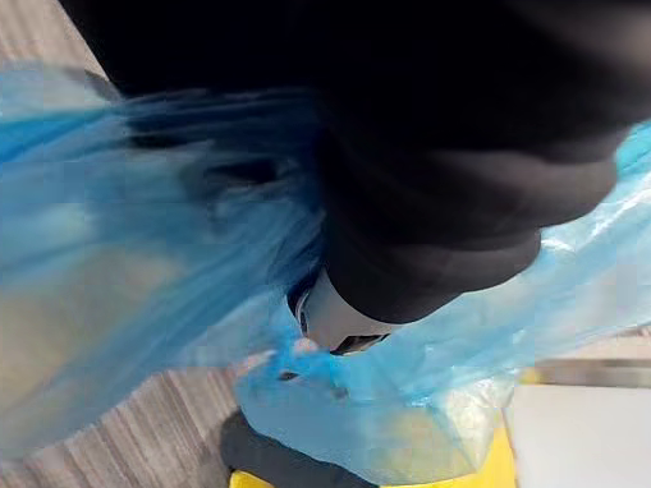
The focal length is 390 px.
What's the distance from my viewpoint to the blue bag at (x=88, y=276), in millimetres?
106 millimetres.
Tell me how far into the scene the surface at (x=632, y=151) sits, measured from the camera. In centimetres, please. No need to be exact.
10 centimetres.
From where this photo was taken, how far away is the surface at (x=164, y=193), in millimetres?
94 millimetres.
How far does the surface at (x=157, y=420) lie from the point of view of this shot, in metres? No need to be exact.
0.61 metres.
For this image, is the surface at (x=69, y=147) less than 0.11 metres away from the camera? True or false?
True.
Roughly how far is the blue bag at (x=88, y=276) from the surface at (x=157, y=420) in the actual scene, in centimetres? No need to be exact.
60 centimetres.
